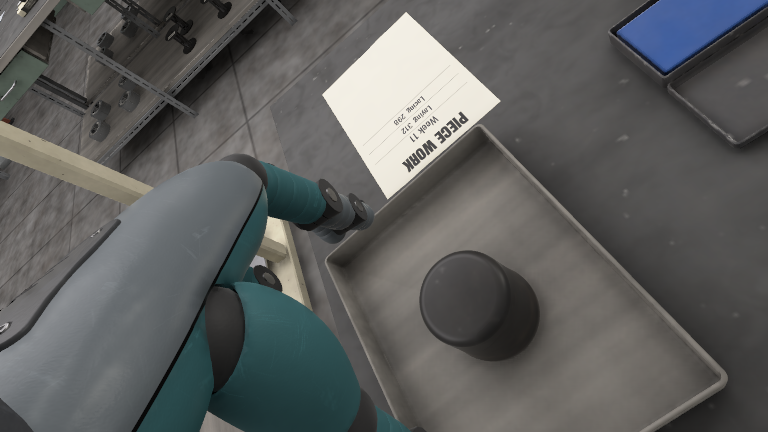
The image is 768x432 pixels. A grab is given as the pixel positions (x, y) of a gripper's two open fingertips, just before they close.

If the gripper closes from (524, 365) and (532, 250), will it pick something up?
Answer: No

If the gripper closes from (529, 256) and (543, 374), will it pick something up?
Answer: No

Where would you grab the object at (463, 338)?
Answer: [[449, 360], [508, 253]]

